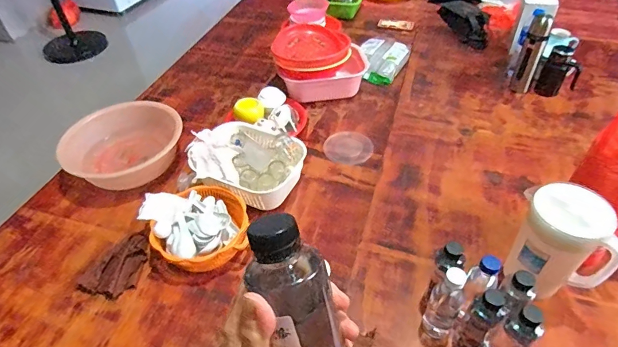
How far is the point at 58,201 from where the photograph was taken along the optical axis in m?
1.080

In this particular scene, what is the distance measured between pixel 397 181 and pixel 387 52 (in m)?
0.600

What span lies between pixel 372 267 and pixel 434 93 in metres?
0.726

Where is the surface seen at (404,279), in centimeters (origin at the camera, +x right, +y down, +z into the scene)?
(20.5, 22.7, 85.4)

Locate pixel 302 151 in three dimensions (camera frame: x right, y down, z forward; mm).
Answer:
(-17, -57, 1034)

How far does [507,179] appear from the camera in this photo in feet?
3.442

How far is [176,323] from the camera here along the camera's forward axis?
2.679ft

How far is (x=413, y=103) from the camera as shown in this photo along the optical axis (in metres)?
1.313

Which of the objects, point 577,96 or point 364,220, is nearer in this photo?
point 364,220

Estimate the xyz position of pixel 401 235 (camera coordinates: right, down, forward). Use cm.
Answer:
(21.5, 14.4, 93.3)

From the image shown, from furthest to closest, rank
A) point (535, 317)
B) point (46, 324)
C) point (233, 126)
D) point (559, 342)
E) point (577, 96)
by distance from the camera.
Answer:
point (577, 96) → point (233, 126) → point (46, 324) → point (559, 342) → point (535, 317)

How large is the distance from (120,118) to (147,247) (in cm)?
46.7

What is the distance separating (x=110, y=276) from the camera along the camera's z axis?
887mm

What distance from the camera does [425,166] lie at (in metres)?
1.102

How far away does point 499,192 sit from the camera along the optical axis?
1.018 m

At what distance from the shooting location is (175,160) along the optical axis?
1.166 metres

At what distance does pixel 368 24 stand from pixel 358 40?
109mm

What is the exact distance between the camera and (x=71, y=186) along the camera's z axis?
110.9 centimetres

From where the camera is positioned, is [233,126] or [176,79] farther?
[176,79]

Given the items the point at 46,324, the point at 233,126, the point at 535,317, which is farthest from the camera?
the point at 233,126

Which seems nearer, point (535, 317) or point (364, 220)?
point (535, 317)

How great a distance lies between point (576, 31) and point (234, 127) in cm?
145.2

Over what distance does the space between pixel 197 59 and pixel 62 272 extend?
938 mm
